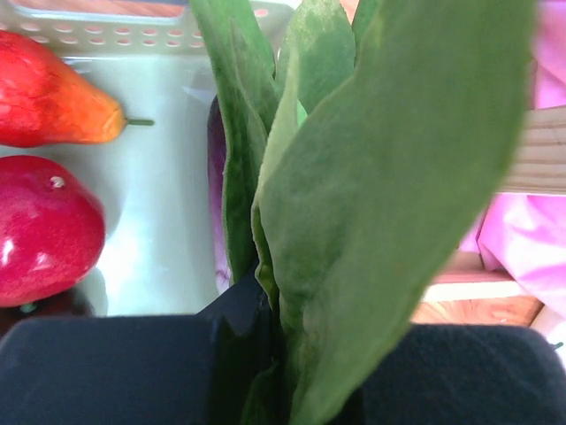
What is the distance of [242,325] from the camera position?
0.071m

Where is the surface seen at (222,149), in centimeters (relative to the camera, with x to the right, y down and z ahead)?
(-4.5, -4.5, 23.3)

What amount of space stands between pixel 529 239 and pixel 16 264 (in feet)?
1.345

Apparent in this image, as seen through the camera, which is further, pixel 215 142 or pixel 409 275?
pixel 215 142

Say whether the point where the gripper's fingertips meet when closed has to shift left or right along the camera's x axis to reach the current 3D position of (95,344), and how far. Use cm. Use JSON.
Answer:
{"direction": "left", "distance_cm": 1.7}

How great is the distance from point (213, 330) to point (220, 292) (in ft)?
0.761

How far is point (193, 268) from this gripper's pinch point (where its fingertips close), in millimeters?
135

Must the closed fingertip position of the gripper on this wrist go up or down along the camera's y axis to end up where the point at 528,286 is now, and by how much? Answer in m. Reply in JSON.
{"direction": "down", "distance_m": 0.050}

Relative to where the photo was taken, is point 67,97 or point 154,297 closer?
point 67,97

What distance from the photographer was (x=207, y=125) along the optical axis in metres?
0.243

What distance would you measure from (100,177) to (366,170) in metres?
0.225

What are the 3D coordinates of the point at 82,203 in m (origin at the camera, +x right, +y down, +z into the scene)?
(-0.107, -0.006, 0.178)

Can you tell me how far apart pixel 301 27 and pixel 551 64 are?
0.946 ft

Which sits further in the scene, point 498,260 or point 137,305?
point 498,260

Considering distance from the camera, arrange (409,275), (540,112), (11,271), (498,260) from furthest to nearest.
(498,260) → (540,112) → (11,271) → (409,275)

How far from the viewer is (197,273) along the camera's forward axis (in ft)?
0.863

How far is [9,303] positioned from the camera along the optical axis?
6.74 inches

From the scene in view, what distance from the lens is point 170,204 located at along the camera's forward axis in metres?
0.251

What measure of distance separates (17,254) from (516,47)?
0.196m

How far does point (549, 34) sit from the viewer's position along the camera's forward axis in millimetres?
280

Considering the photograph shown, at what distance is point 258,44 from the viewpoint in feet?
0.381

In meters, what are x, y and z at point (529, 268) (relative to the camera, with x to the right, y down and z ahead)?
(0.235, 0.052, 0.333)

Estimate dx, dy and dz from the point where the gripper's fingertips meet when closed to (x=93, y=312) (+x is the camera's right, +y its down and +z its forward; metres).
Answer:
(-0.118, 0.040, 0.059)

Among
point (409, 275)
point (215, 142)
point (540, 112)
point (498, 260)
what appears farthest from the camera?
point (498, 260)

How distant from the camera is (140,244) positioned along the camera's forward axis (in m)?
0.246

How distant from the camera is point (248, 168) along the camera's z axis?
0.115 meters

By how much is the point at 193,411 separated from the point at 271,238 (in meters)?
0.050
